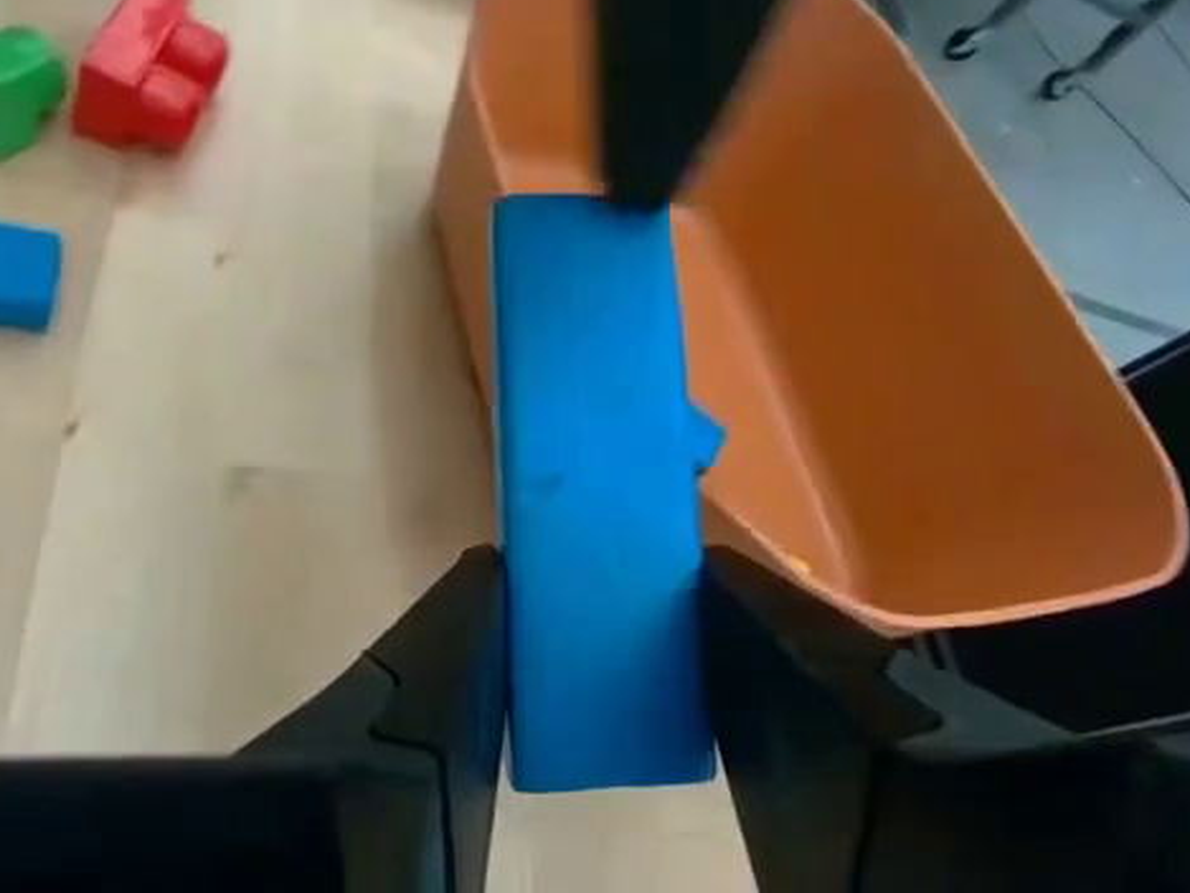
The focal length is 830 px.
[request] Please estimate the real-world length of the blue block at [600, 437], taking its longest visible dimension.
A) 73 millimeters B) 34 millimeters
[reply] A) 73 millimeters
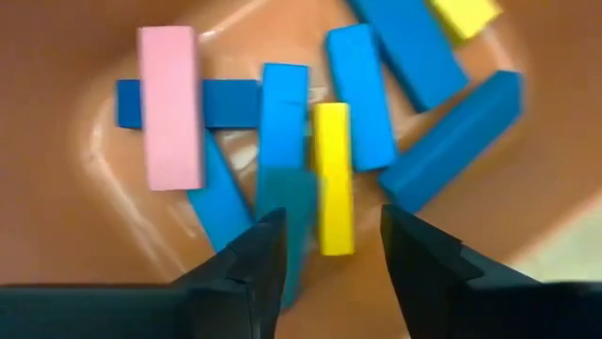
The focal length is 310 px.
[request] Please estimate the real-world length of the pink bar at [170, 81], taking its longest visible dimension.
A) 15 millimeters B) 160 millimeters C) 33 millimeters D) 73 millimeters
[reply] D) 73 millimeters
